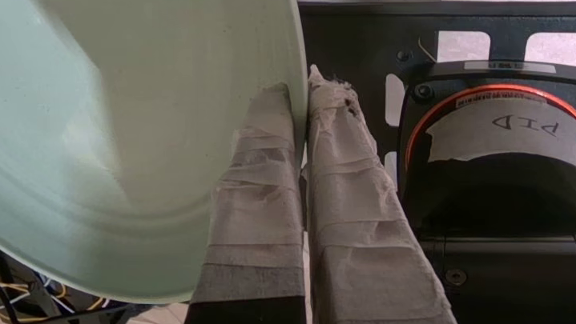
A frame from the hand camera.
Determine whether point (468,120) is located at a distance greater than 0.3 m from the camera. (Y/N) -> N
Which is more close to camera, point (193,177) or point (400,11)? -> Point (193,177)
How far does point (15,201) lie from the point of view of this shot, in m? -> ~0.210 m
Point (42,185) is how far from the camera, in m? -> ~0.213 m
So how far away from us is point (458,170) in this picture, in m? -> ~0.227 m
